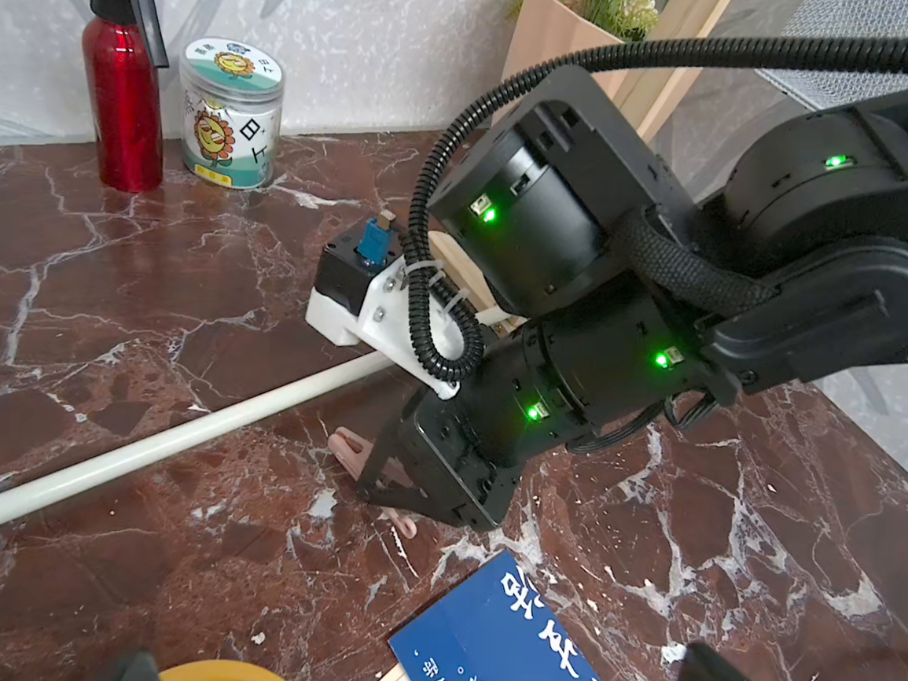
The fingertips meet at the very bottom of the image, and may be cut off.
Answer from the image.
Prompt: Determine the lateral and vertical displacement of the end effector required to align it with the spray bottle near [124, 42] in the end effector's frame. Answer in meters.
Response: left 0.199 m; up 0.113 m

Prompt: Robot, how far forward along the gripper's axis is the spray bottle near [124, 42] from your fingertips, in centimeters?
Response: 35.2 cm

